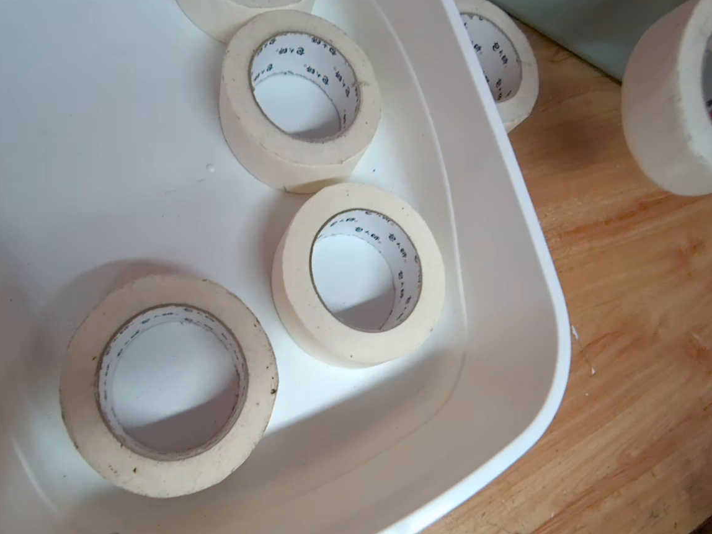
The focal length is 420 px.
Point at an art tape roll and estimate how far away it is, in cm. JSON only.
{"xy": [289, 43], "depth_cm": 29.9}
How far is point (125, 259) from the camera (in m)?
0.270
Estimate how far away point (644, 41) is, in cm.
27.1
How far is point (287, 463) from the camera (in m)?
0.268
